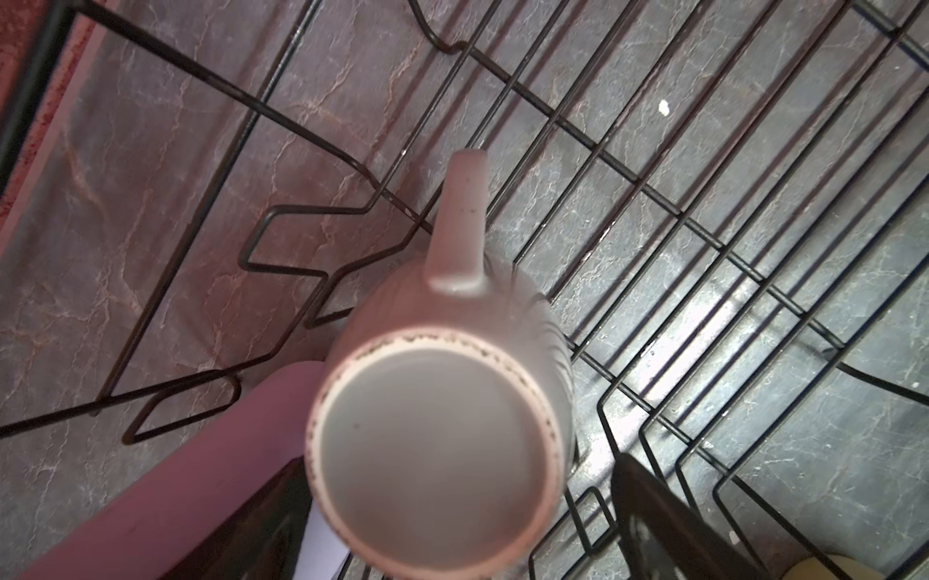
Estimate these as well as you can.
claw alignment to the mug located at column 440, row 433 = left by 4 millimetres and up by 33 millimetres
